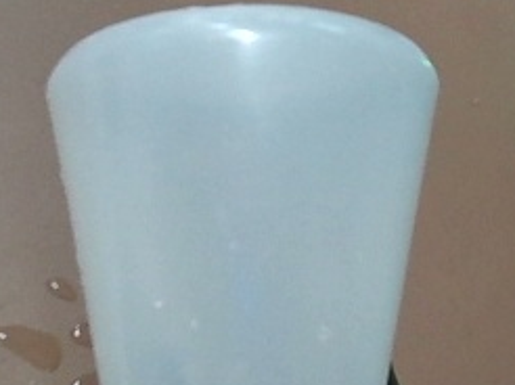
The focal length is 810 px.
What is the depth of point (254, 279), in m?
0.12
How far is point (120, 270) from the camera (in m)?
0.13
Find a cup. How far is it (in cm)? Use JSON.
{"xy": [243, 141], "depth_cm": 12.0}
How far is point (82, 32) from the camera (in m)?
0.41
